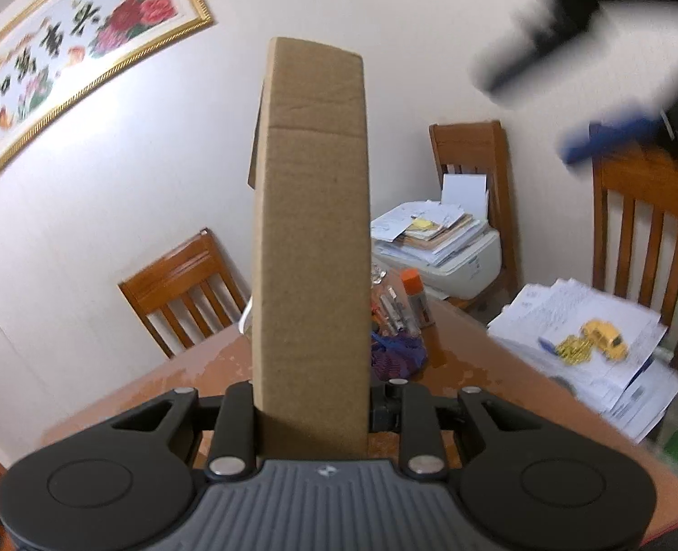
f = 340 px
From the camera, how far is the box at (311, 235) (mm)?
~90 mm.
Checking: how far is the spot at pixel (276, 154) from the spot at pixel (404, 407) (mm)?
~78 mm.
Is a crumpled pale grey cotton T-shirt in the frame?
No.
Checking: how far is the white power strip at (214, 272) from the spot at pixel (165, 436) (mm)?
White power strip not found.
